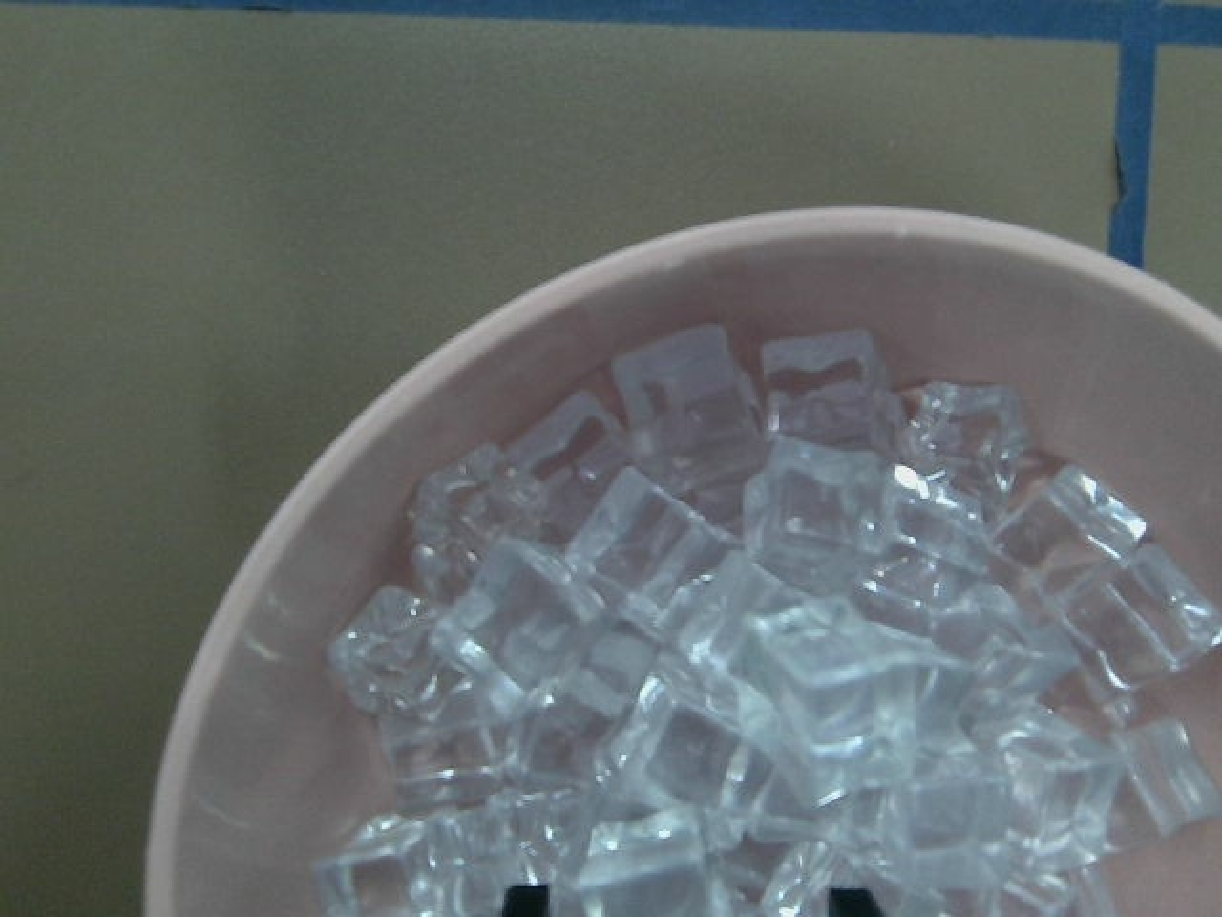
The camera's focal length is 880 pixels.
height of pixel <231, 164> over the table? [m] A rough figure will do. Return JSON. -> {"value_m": 0.00}
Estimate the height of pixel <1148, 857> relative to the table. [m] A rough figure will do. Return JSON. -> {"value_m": 0.05}
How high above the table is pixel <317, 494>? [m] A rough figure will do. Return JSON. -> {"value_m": 0.10}
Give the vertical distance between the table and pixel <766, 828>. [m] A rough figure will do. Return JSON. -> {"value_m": 0.06}
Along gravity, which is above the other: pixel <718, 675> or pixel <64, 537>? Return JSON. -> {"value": "pixel <718, 675>"}
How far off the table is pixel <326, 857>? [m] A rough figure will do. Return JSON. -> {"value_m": 0.06}
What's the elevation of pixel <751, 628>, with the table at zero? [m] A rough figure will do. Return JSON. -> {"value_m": 0.06}
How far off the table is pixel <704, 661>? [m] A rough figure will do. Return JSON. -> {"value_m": 0.06}
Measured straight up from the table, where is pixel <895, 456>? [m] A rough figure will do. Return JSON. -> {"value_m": 0.05}
